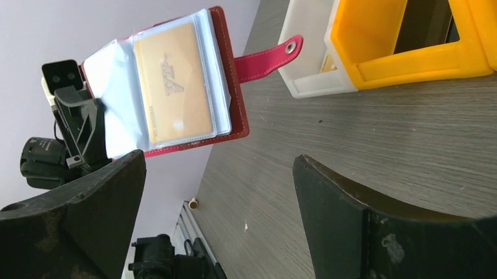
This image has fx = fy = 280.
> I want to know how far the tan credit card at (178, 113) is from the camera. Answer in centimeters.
20.4
